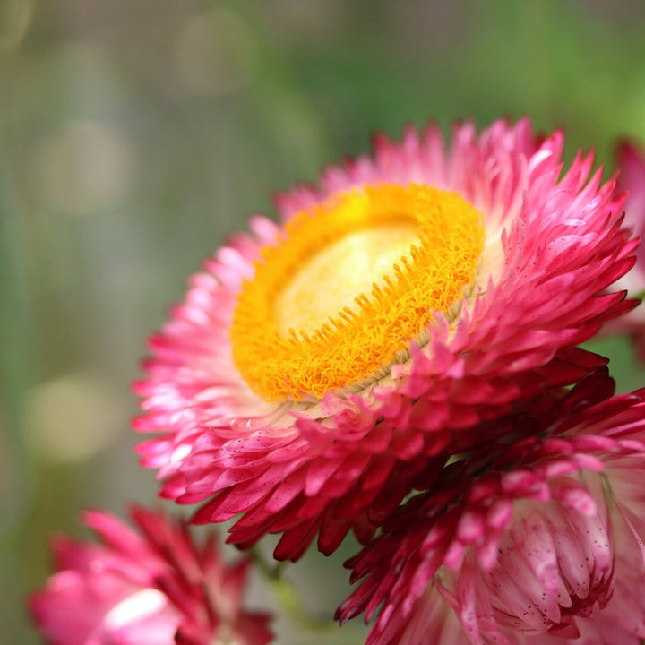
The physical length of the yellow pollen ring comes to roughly 2.8 cm.
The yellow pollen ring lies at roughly 11.6 cm from the camera.
